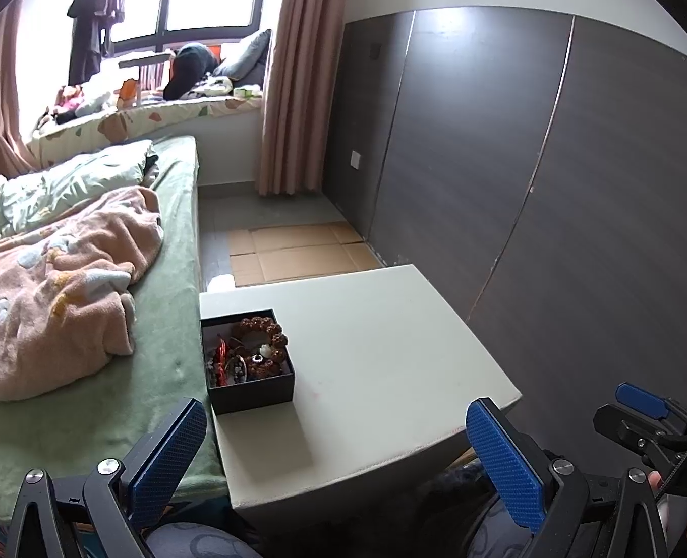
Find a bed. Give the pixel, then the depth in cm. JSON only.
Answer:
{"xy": [168, 320], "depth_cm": 44.3}

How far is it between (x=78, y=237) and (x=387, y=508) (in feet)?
3.029

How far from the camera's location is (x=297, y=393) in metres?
0.383

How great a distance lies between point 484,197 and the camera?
2.840 feet

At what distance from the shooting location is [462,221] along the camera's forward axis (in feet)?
3.180

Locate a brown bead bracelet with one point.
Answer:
(262, 334)

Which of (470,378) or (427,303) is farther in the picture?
(427,303)

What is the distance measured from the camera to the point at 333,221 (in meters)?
1.764

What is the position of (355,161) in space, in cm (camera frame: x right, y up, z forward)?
(6.6, 64.0, 159.9)

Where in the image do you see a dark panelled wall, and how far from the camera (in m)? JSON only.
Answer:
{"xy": [559, 186], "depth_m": 0.619}

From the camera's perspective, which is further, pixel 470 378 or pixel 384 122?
pixel 384 122

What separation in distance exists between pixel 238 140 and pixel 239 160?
13.5 cm

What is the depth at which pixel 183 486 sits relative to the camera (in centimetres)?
24.7

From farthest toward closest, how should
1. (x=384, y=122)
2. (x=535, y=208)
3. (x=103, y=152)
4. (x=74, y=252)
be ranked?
(x=384, y=122)
(x=103, y=152)
(x=535, y=208)
(x=74, y=252)

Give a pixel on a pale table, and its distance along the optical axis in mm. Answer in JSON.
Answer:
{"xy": [383, 362], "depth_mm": 448}

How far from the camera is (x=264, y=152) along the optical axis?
5.399 feet

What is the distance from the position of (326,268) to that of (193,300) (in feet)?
2.997

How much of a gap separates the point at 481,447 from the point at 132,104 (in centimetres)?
210.8

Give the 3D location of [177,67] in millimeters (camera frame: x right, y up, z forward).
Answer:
(-1042, 1407, 1448)

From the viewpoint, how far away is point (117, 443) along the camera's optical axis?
0.872ft

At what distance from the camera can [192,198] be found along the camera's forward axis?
892mm

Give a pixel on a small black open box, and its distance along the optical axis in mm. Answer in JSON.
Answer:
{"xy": [247, 362], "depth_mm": 372}

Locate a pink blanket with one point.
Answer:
(30,302)
